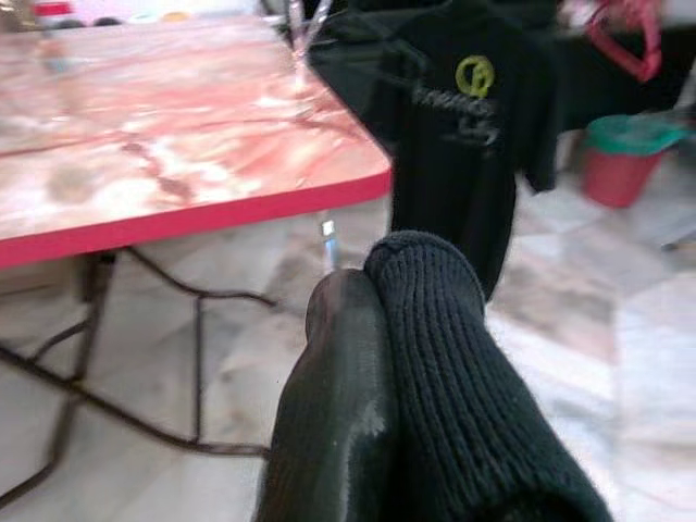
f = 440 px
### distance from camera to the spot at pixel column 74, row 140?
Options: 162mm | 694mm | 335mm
335mm

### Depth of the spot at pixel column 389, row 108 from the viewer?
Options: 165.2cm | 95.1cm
95.1cm

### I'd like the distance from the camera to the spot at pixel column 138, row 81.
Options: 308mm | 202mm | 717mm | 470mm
470mm

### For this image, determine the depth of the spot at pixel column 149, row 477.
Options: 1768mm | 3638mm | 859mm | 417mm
859mm

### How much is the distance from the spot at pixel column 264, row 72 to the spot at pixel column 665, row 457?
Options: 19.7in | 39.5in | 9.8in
39.5in

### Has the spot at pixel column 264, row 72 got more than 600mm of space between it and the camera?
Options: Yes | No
No

